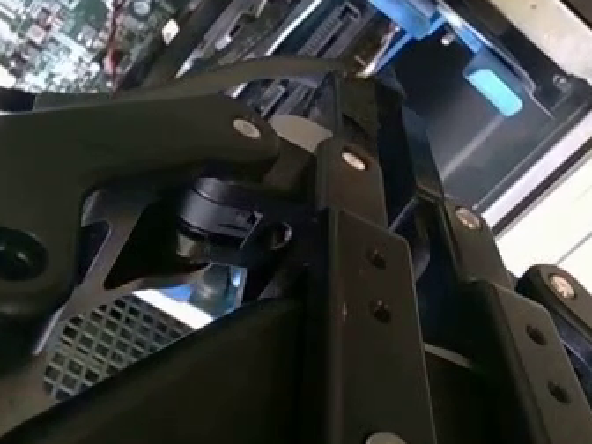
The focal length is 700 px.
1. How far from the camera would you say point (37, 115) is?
It's about 8.8 centimeters away.
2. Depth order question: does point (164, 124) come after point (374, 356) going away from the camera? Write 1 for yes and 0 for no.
1
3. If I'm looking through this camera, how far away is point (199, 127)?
About 10.4 centimeters.
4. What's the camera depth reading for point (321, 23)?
Looks like 17.4 centimeters.
